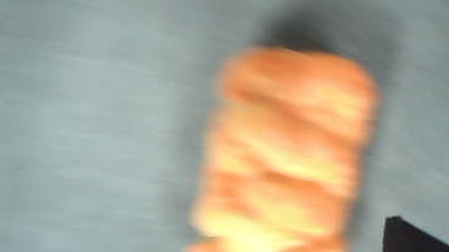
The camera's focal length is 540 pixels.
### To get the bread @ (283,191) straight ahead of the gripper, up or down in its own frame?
Down.

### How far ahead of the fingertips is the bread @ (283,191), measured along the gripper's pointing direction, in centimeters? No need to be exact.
7 centimeters.

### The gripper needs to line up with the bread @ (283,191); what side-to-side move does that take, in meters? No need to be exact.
0.04 meters right.

